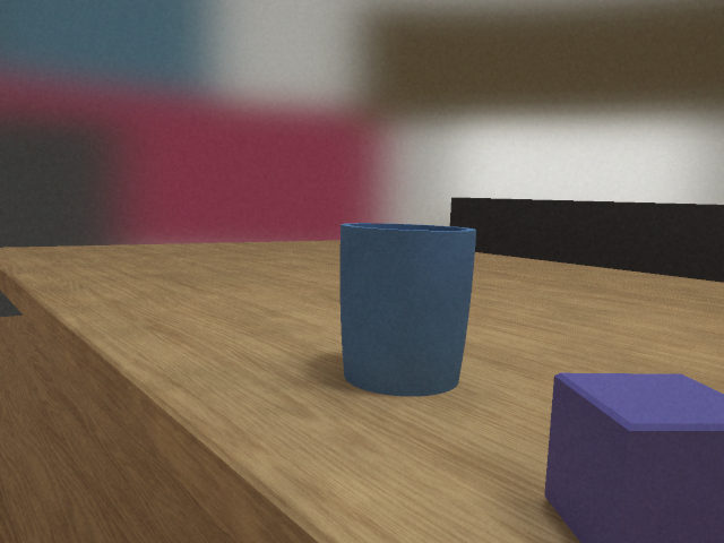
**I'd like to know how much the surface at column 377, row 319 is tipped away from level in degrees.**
87

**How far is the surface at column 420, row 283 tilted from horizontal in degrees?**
88

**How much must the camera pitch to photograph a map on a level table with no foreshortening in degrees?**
83

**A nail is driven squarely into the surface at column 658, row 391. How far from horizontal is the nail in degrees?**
90

